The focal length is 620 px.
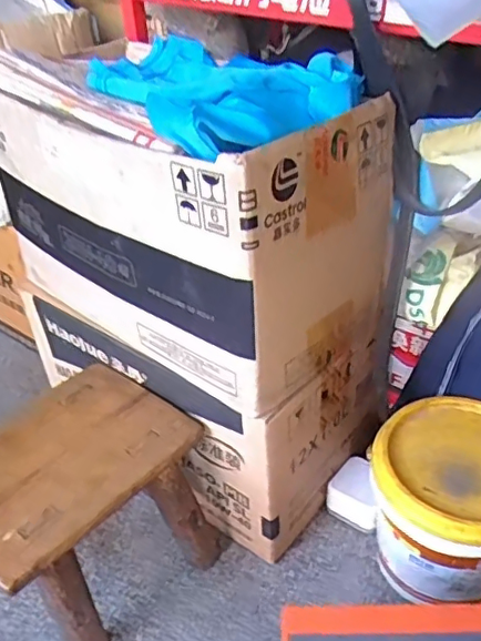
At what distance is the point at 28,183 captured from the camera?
2.200 feet

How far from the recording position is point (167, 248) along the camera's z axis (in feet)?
1.747

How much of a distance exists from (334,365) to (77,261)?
0.953 feet

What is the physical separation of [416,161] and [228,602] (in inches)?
20.08

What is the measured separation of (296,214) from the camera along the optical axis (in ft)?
1.637

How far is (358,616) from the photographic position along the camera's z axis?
48.5 cm

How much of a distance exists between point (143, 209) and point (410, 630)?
405mm

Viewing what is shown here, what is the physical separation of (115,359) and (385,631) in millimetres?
407

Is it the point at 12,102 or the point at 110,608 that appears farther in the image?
the point at 110,608

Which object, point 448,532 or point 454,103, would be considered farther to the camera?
point 454,103

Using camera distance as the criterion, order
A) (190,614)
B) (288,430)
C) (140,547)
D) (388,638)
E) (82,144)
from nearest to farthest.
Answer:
(388,638) < (82,144) < (288,430) < (190,614) < (140,547)

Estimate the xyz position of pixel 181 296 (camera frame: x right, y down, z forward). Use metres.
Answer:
(-0.052, -0.021, 0.553)

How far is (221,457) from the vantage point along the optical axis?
2.175 ft

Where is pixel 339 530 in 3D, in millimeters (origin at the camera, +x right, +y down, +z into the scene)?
(122, 259, 746)

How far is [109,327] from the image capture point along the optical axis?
0.684 meters

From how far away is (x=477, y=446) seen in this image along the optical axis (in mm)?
631

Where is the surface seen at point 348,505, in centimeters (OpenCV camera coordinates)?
(13.2, 22.6, 74.0)

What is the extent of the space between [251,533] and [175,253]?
35.9 centimetres

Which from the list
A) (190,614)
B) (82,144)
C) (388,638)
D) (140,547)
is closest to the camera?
(388,638)

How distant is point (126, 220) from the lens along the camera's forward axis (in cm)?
55.0

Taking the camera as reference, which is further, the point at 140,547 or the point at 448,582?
the point at 140,547

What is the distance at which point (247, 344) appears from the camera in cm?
52.8

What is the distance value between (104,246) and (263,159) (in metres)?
0.211
